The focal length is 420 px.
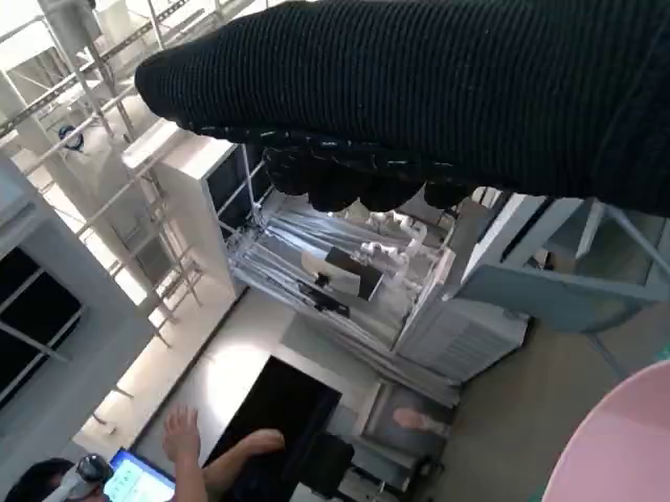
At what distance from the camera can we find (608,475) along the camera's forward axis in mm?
223

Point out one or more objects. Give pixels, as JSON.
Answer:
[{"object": "glove", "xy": [440, 94]}]
